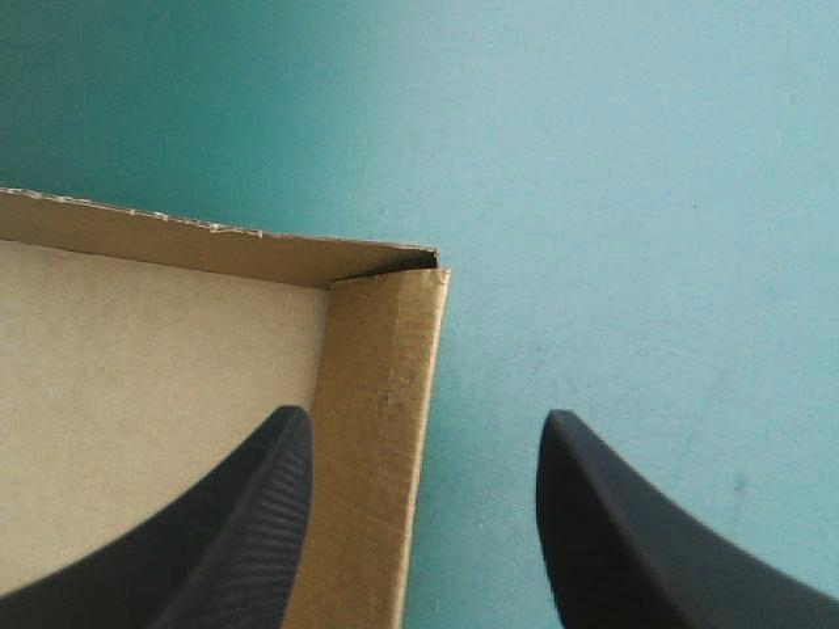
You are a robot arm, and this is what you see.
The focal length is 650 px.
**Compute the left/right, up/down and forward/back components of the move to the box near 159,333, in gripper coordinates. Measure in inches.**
The gripper should go 5.2 in left, 2.6 in down and 7.7 in forward.

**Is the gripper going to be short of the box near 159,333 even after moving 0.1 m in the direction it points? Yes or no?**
Yes

